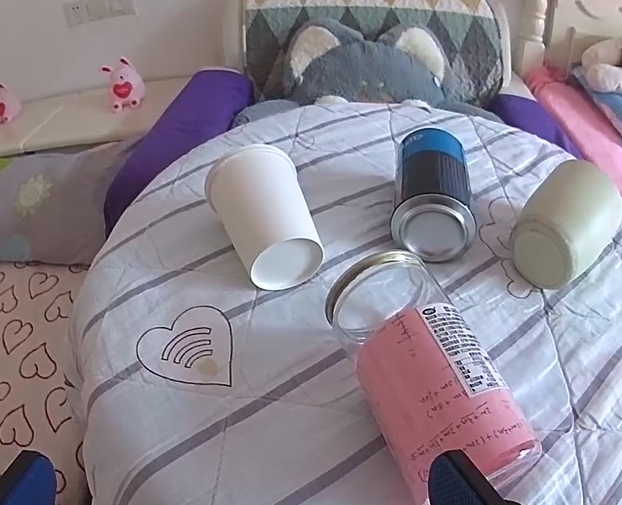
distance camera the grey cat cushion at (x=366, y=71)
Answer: 966 millimeters
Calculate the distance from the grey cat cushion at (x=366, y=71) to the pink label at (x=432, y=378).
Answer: 905 millimeters
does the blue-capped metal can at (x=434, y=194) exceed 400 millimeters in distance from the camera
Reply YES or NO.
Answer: NO
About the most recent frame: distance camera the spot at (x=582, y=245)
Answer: 292 millimeters
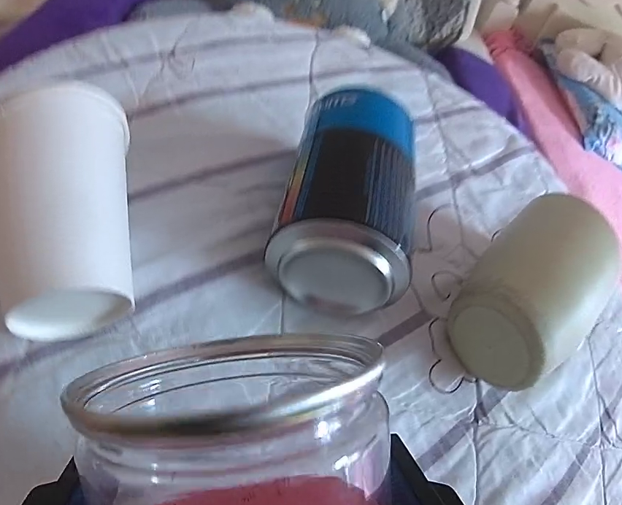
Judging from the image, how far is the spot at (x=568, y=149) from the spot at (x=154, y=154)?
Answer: 852 millimeters
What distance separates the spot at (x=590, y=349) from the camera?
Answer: 269 millimeters
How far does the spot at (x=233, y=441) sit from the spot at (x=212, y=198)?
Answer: 180 millimeters
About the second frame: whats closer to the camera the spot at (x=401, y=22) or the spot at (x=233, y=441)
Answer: The spot at (x=233, y=441)
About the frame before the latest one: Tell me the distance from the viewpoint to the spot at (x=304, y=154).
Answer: 464 millimeters
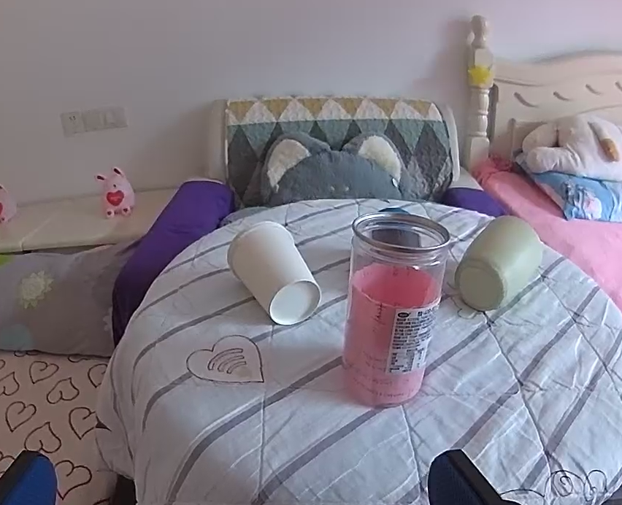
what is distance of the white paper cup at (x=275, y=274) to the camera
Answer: 413 millimeters
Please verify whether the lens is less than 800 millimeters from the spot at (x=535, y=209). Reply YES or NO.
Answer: NO
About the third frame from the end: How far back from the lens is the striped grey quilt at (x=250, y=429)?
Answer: 234 millimeters
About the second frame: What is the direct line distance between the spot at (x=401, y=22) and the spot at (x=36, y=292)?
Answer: 910 millimeters
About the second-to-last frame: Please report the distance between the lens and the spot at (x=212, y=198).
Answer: 236 millimeters
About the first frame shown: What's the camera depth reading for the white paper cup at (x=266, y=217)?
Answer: 297 millimeters
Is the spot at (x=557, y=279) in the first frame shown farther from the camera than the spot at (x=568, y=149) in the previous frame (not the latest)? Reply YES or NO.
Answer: NO
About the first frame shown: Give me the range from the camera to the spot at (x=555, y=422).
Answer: 237 millimeters
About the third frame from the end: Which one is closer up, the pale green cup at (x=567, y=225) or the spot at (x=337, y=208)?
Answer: The pale green cup at (x=567, y=225)
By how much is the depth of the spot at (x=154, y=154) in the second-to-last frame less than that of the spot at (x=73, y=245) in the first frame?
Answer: 707 millimeters
